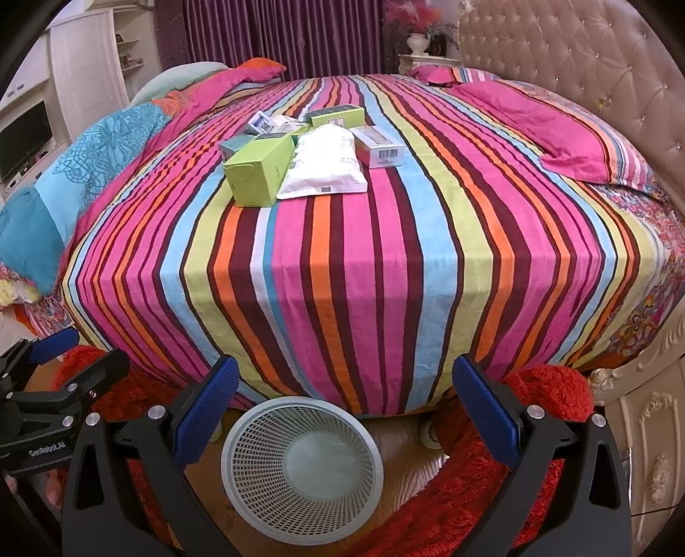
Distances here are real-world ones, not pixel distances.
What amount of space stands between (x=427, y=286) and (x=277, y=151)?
20.2 centimetres

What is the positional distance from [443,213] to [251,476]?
505 mm

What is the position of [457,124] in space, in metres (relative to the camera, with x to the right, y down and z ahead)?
(0.230, -0.331, 0.442)

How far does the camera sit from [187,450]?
5.6 centimetres

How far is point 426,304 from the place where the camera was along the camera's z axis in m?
0.233

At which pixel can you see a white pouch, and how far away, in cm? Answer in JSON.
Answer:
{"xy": [323, 165], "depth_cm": 25.5}

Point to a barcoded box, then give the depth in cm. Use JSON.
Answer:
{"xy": [379, 146], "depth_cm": 28.4}

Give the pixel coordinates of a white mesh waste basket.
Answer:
(302, 461)

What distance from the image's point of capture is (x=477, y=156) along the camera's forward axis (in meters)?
0.331

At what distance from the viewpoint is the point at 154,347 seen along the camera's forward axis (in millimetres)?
300

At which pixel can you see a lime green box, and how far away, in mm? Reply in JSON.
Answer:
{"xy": [256, 171], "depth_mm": 231}

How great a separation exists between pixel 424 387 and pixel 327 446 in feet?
0.898

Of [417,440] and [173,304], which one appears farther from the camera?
[417,440]

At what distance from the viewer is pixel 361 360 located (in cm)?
28.9

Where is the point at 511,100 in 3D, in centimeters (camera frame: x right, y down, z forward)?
(46.7, -51.5, 50.1)

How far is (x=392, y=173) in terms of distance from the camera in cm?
29.4

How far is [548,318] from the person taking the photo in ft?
0.816

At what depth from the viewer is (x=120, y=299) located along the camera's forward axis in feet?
0.813

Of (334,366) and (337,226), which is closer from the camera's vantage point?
(337,226)

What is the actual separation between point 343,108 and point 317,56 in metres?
2.699

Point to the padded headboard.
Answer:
(600, 72)

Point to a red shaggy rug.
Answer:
(492, 484)

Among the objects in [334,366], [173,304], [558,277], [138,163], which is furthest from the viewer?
[138,163]
